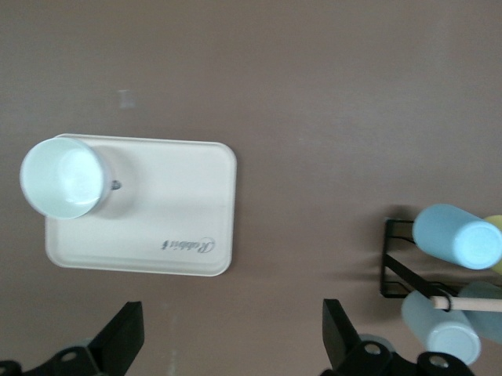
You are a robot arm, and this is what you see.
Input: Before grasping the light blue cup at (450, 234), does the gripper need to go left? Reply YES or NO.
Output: NO.
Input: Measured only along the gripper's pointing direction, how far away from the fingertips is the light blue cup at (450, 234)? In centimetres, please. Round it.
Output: 19 centimetres.
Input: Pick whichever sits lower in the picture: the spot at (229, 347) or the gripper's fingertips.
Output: The spot at (229, 347).
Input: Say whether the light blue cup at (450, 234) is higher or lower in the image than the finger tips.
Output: Higher.
